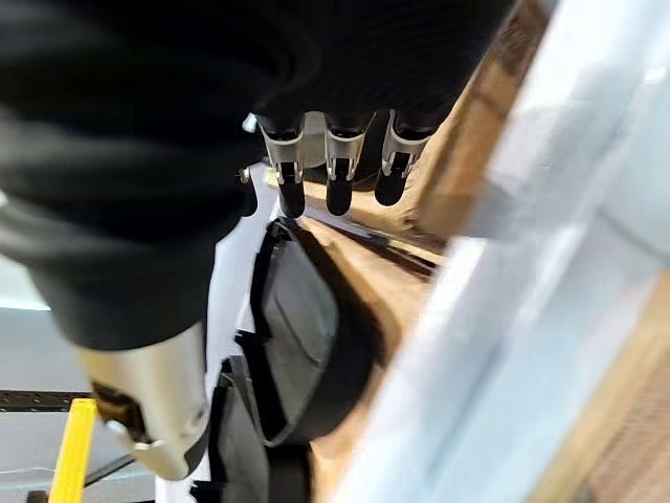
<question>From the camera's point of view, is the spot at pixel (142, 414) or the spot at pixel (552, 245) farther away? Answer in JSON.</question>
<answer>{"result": "spot at pixel (552, 245)"}</answer>
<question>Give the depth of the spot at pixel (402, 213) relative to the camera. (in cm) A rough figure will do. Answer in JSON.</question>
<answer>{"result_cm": 19}</answer>
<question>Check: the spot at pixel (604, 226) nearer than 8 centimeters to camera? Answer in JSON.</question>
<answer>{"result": false}</answer>
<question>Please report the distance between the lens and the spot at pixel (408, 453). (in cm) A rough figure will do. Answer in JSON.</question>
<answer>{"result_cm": 13}</answer>
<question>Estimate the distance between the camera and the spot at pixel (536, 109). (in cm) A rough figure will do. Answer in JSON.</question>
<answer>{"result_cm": 11}</answer>
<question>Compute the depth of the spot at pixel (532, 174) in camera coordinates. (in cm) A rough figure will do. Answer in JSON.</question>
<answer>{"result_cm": 11}</answer>
